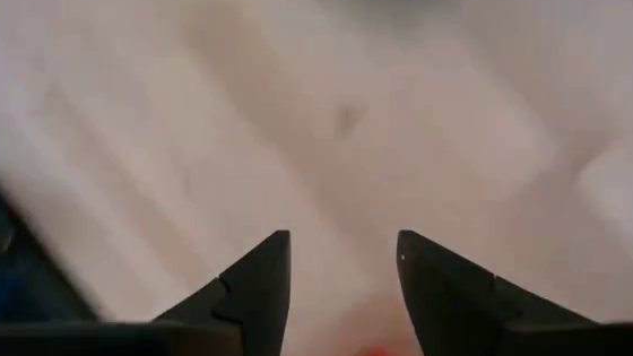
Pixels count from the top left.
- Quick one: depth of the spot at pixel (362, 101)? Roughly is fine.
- 247 millimeters
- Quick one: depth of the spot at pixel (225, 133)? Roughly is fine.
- 260 millimeters
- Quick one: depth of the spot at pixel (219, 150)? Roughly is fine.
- 261 millimeters
